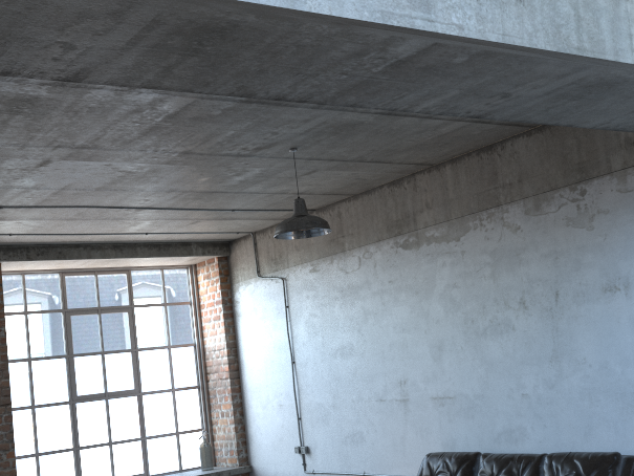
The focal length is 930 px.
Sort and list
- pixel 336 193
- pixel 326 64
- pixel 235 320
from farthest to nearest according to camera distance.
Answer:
pixel 235 320 → pixel 336 193 → pixel 326 64

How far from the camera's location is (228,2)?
3.66 m

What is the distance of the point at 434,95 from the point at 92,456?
342 inches

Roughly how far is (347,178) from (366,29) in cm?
551

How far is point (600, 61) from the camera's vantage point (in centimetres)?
493

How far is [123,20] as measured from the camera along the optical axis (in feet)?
12.2

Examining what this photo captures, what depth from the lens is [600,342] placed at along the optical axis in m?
7.68

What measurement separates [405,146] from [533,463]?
3029 mm

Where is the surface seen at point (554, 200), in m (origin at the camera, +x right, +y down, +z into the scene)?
(2.09, -0.33, 8.09)

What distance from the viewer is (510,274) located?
8.53 m

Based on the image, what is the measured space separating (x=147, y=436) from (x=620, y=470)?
23.9ft

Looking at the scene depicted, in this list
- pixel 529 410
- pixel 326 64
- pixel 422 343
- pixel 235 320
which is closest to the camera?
pixel 326 64

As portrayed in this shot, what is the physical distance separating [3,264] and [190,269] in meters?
2.81

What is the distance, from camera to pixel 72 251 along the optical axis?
1171cm

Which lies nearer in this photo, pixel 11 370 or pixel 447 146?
pixel 447 146

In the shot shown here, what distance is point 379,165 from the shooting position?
912cm

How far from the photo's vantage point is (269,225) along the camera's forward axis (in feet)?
39.4

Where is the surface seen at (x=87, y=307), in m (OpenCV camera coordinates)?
(-3.06, 0.93, 12.57)

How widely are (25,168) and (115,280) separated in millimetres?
5254

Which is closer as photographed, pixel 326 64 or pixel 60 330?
pixel 326 64

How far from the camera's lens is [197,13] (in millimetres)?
3733

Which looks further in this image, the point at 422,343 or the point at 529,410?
the point at 422,343

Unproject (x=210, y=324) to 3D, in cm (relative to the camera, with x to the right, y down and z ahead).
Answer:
(-150, 122, 1313)
